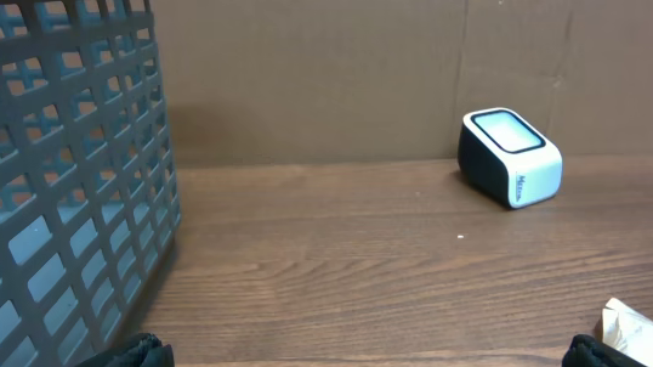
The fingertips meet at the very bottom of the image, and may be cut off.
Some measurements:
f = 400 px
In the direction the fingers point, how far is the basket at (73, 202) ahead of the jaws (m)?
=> Approximately 0.138 meters
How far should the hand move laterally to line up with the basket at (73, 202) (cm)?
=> 16.4 centimeters to the left
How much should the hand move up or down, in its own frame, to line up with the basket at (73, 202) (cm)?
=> 2.1 centimeters down
